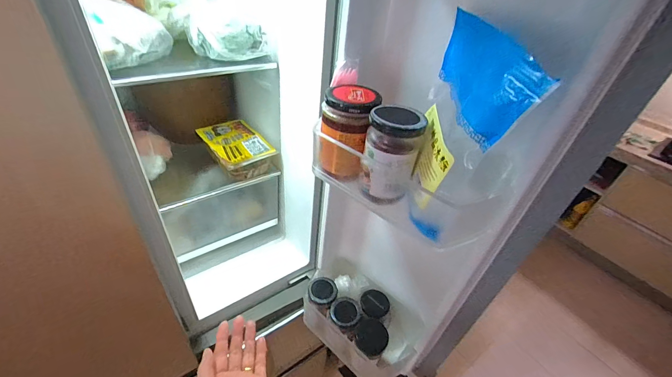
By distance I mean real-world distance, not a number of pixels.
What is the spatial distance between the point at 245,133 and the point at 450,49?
0.538m

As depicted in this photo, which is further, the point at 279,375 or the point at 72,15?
the point at 279,375

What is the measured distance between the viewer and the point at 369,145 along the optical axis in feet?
1.032

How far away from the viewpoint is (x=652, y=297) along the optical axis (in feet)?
6.143

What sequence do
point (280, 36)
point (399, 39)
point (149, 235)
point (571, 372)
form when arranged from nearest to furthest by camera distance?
1. point (399, 39)
2. point (149, 235)
3. point (280, 36)
4. point (571, 372)

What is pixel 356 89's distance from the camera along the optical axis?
1.156 feet

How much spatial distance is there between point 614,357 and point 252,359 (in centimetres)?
204.1

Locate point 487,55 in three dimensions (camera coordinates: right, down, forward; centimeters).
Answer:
(12.6, -11.0, 24.6)

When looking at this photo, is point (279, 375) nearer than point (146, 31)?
No

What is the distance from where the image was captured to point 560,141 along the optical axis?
0.270 m

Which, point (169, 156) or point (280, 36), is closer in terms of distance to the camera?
point (280, 36)

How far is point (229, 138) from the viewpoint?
71.2 centimetres

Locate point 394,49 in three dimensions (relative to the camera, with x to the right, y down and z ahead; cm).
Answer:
(7.4, -17.8, 37.9)

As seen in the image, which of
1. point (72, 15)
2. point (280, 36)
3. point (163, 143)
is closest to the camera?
point (72, 15)

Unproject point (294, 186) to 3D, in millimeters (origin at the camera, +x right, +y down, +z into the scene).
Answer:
(-97, -4, 702)

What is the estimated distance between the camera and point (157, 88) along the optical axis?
2.209ft

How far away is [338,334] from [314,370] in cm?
93.9

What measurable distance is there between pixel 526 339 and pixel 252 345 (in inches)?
65.36

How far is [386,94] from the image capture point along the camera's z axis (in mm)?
399

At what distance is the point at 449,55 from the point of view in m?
0.310

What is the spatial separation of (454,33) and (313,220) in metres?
0.495

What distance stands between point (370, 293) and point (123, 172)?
46.8 cm

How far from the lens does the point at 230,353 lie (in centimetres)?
42.0
